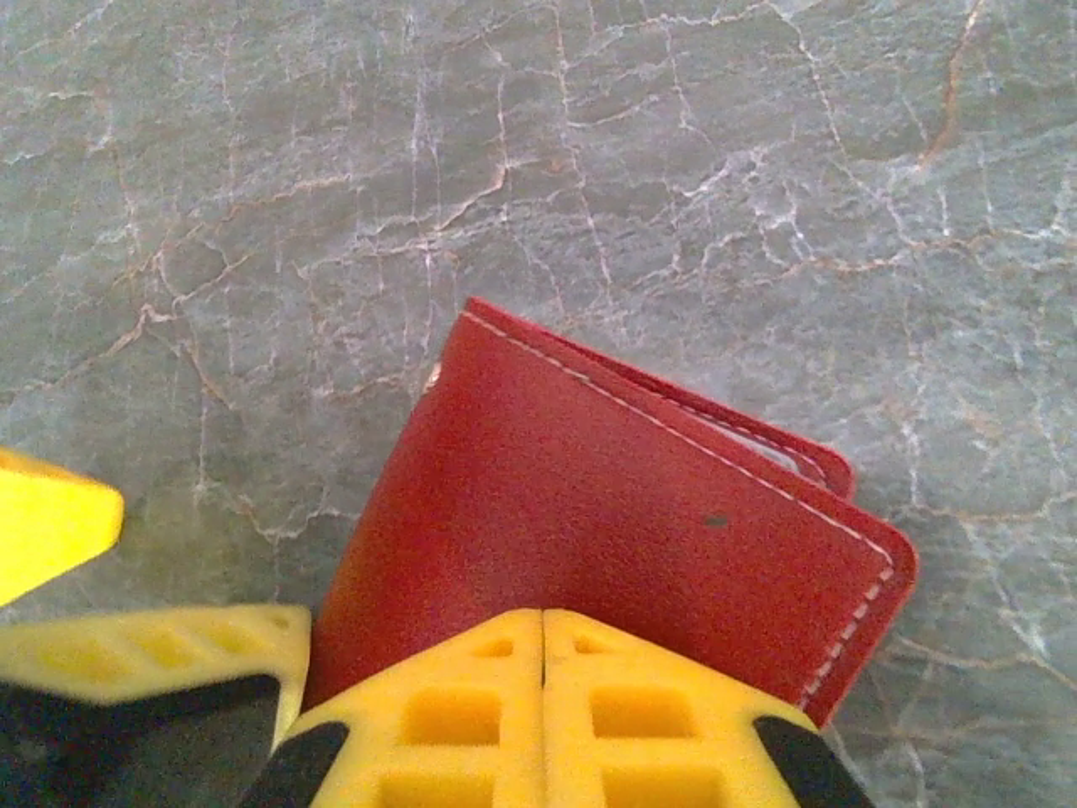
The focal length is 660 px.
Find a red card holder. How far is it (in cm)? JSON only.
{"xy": [556, 478], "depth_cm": 10.0}
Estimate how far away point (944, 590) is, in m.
0.088
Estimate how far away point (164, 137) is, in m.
0.172
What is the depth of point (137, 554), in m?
0.147
